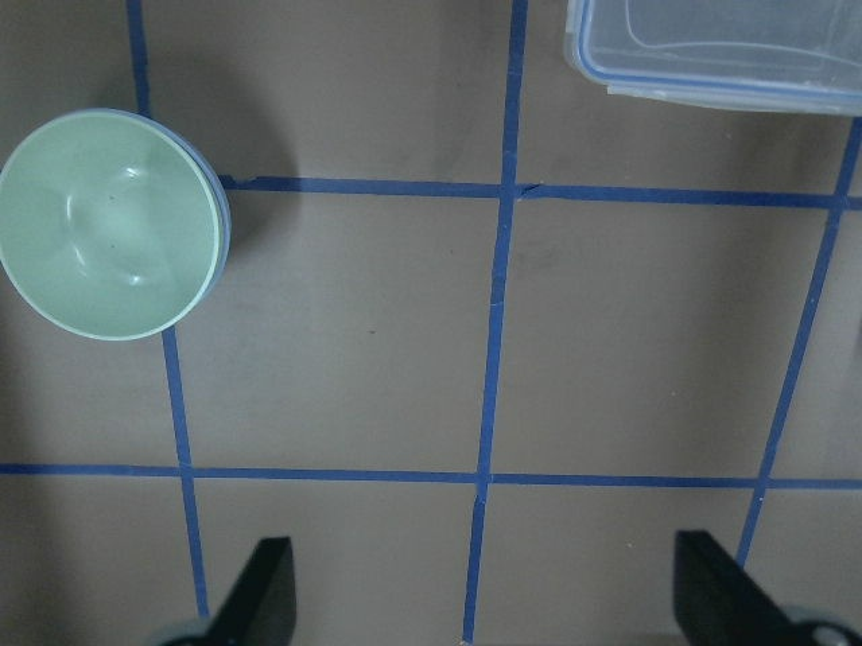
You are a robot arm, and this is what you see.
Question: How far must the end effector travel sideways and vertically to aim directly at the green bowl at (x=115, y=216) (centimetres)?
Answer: 22.9 cm to the left, 10.0 cm up

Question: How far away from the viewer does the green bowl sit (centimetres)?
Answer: Roughly 42.5 cm

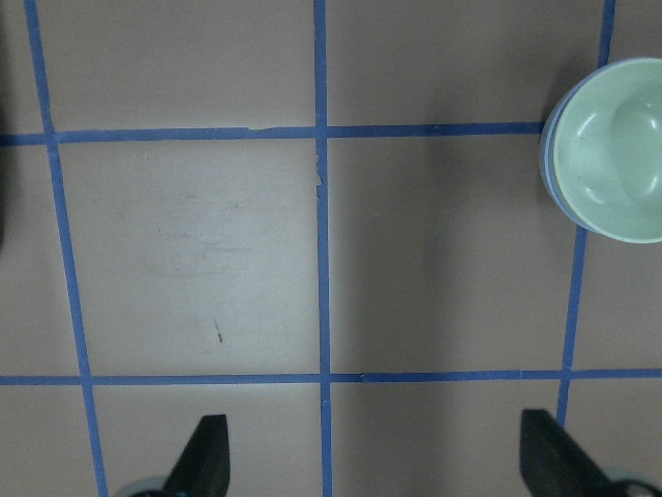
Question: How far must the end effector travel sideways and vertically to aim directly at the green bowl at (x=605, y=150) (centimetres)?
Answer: 21.9 cm to the right, 11.4 cm up

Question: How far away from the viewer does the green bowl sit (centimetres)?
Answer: Roughly 41.2 cm

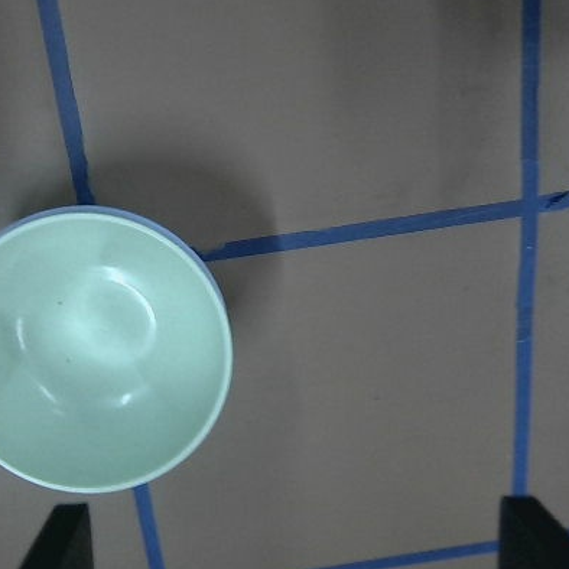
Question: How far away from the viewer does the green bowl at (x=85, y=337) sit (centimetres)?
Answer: Roughly 37.2 cm

